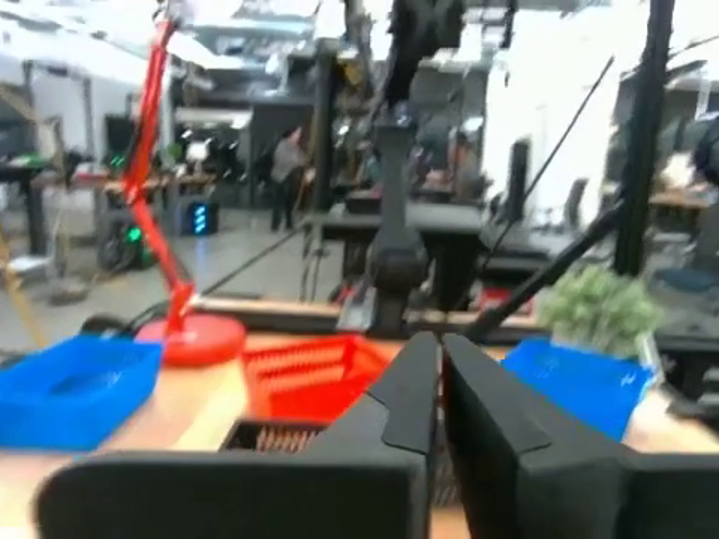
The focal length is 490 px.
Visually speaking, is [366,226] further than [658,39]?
Yes

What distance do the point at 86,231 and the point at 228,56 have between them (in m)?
2.109

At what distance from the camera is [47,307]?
3.537m

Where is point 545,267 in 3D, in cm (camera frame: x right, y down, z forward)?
(29.8, -0.4, 75.8)

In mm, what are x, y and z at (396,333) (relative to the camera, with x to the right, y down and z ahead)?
(58, 100, 758)

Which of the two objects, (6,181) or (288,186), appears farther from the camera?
(288,186)

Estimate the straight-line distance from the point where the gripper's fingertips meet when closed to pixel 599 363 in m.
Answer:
0.537

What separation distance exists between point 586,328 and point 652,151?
30.0cm

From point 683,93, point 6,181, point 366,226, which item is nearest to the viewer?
point 366,226

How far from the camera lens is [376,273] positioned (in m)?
0.748

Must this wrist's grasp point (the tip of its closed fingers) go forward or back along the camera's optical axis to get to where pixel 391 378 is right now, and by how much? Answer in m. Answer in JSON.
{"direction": "back", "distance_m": 0.029}

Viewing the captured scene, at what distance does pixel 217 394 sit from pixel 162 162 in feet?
15.730

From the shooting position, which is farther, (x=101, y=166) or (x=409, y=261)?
(x=101, y=166)

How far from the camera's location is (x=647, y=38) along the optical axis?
2.216ft

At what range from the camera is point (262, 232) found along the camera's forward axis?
5.246 m

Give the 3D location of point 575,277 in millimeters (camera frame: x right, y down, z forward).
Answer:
(299, 11, 651)

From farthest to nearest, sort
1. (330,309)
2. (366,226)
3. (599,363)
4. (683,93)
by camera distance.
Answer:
(683,93) → (366,226) → (330,309) → (599,363)

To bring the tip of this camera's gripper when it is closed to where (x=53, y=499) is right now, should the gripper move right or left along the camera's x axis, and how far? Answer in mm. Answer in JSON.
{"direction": "left", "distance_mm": 39}

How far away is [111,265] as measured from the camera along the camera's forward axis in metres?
4.539

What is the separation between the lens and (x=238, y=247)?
4.970 metres

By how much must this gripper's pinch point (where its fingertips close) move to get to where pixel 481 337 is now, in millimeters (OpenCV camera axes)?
(177, 88, 649)

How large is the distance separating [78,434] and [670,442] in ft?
1.887

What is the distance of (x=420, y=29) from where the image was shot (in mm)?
467

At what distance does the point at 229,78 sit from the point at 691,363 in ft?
16.089

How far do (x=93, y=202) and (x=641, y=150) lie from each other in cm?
468.2

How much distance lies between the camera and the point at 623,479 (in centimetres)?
3.4

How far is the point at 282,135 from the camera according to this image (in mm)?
4971
